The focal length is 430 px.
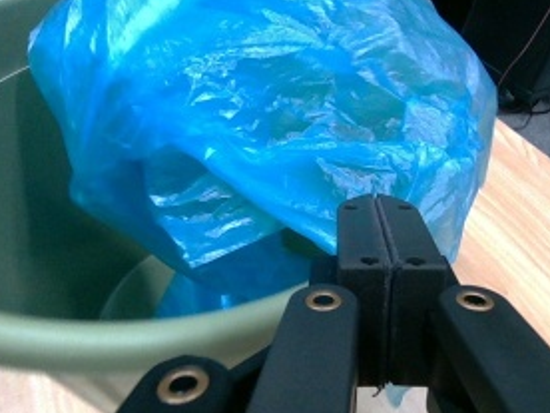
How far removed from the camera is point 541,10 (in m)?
1.31

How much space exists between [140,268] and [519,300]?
0.982ft

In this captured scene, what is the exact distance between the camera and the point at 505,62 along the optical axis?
148.9cm

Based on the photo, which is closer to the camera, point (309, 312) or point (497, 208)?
point (309, 312)

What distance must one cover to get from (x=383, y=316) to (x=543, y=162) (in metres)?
0.47

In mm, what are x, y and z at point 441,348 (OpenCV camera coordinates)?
(27, 23, 68)

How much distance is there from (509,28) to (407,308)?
167.7 centimetres

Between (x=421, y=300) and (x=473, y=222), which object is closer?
(x=421, y=300)

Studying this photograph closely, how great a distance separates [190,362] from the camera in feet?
0.20

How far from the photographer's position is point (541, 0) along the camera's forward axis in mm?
1292

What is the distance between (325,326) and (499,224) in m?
0.38

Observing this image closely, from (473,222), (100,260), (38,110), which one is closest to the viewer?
(38,110)

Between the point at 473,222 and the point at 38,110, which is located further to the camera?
the point at 473,222

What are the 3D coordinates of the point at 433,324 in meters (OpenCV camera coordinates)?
(0.027, 0.020, 0.070)

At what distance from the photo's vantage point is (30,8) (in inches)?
8.99

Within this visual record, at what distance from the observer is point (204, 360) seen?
0.06 m

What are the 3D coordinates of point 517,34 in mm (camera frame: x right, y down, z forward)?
(835, -594, 1406)

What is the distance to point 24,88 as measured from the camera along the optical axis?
0.770 feet

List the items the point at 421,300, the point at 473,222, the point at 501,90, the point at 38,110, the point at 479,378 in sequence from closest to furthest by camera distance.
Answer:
the point at 479,378, the point at 421,300, the point at 38,110, the point at 473,222, the point at 501,90

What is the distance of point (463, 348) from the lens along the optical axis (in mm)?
57

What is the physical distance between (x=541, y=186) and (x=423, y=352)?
433 mm

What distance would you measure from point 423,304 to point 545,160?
1.561ft

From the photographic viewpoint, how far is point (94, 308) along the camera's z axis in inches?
11.94
